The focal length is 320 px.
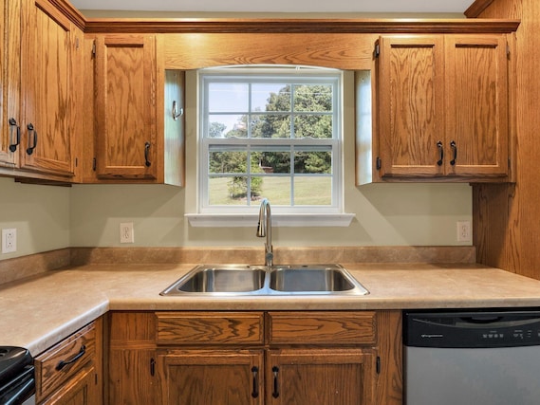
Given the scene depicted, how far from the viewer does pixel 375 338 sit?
1.24 meters

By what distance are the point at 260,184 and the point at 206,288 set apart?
714 millimetres

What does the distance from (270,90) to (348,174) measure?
741mm

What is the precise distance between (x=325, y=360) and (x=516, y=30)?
1.83 metres

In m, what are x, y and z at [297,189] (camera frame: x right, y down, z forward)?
(0.18, -0.08, 2.06)

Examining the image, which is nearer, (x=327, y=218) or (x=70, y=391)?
(x=70, y=391)

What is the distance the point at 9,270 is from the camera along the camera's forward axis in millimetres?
1517

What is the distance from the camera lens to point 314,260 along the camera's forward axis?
1.91 metres

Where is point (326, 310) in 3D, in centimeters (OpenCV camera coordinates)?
(22, 42, 124)

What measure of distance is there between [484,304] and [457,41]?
49.7 inches

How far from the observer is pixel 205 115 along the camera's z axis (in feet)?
6.79

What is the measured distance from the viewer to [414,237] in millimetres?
1934

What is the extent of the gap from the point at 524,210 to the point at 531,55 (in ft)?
2.41

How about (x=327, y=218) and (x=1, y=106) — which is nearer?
(x=1, y=106)

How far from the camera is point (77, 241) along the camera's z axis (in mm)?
1959

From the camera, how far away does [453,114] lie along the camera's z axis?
1.58 meters

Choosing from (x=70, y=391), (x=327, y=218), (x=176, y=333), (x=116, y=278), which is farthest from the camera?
(x=327, y=218)

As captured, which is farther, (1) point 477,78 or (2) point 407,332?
(1) point 477,78

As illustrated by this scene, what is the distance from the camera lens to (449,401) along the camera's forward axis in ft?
3.95

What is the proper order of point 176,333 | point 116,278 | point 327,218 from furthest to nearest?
point 327,218
point 116,278
point 176,333

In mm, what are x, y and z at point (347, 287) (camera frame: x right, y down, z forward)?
(382, 417, 1568)

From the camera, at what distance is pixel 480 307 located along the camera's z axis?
123 centimetres

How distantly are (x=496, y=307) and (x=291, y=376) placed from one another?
84cm
